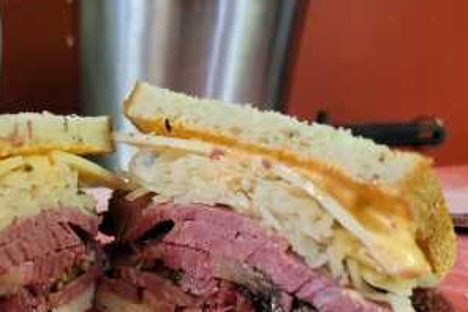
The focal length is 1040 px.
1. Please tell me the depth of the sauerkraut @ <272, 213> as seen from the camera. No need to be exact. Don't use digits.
thirty centimetres
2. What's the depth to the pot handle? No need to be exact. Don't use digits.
forty-six centimetres
